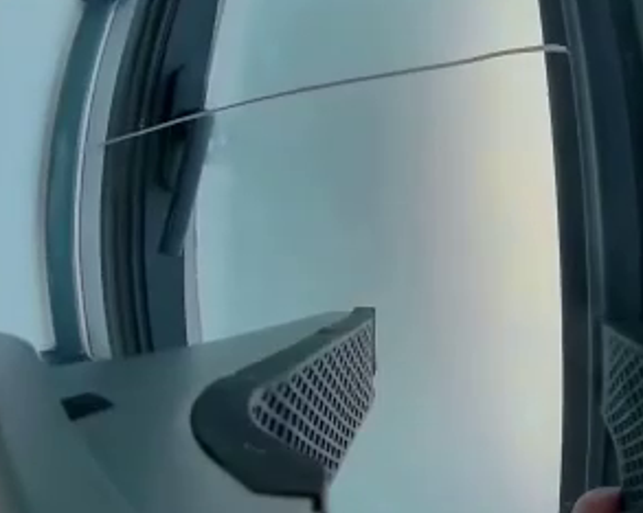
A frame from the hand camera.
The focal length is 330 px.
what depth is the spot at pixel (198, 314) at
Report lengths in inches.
14.3 inches.
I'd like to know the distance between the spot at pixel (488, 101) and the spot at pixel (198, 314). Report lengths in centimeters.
About 32.9 centimeters apart.
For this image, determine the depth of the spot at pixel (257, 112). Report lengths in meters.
Its depth is about 0.283 meters.
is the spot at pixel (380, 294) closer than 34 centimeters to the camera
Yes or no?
Yes.
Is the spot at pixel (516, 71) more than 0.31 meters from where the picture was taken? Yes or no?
No.
